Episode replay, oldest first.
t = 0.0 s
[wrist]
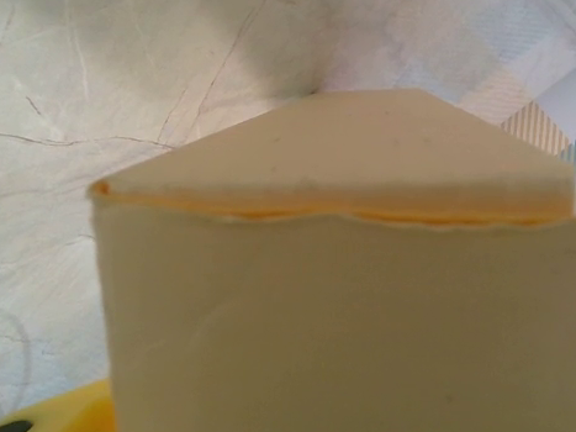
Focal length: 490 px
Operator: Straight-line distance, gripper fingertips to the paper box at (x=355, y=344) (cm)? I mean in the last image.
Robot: Close to 5.0 centimetres.
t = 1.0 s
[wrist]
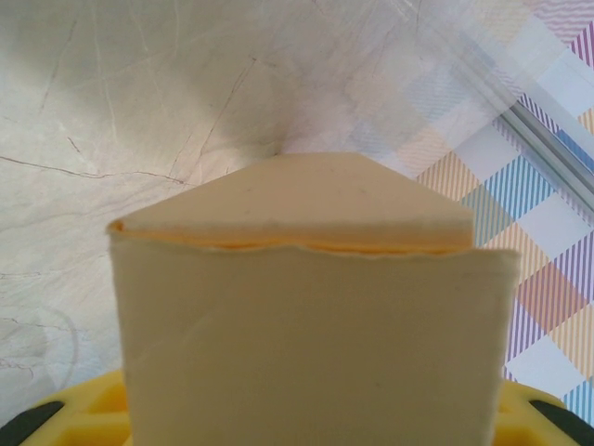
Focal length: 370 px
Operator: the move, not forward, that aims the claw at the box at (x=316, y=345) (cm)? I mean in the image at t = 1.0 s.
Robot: Shift 0.2 centimetres right and 3.7 centimetres up.
